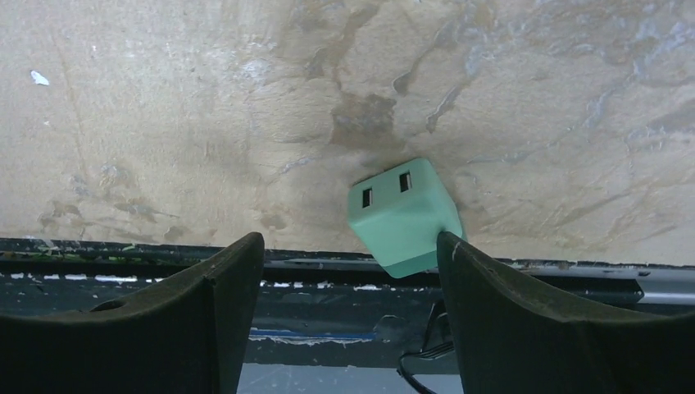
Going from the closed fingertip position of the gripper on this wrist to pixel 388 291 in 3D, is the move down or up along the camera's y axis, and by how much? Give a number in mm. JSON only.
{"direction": "down", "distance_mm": 41}

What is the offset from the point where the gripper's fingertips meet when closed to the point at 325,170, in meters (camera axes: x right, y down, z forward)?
(-0.011, -0.030, 0.012)

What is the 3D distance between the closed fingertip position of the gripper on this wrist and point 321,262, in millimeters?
70

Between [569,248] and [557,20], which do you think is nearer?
[557,20]

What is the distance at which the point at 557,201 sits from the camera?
17.2 cm

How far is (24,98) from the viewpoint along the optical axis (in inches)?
5.42

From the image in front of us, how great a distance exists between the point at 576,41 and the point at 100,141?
0.624 feet

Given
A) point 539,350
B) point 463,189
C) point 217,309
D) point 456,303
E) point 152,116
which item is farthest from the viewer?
point 463,189

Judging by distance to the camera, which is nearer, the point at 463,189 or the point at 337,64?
the point at 337,64

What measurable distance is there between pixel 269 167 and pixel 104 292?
0.523 ft

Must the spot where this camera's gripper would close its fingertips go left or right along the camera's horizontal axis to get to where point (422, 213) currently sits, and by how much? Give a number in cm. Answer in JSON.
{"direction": "right", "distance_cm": 2.9}

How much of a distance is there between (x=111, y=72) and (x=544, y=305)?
0.518 feet

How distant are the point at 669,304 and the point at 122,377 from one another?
30.3 centimetres

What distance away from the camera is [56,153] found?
0.156 metres

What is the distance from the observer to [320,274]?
0.725 feet

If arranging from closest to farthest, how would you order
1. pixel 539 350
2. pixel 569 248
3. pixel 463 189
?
pixel 539 350 < pixel 463 189 < pixel 569 248

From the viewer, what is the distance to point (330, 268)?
21.8 cm

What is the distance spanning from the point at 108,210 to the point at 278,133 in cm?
10.5

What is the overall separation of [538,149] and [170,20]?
14.9cm

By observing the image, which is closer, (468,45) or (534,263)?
(468,45)

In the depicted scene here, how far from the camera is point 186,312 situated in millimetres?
81

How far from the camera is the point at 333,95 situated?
0.445ft

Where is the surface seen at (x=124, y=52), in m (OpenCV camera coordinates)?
(-0.082, -0.053, 0.125)

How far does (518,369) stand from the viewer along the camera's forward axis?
7.7 cm

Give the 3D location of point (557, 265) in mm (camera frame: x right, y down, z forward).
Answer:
(122, 37, 213)

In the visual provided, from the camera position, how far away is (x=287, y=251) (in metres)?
0.206

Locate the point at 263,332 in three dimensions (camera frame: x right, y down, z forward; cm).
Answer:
(-6.6, 9.4, 25.9)
